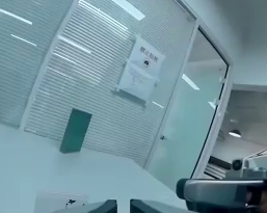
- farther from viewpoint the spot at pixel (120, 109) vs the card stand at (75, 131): the spot at pixel (120, 109)
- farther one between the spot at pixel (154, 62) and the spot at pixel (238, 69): the spot at pixel (238, 69)
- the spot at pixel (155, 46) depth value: 136 cm
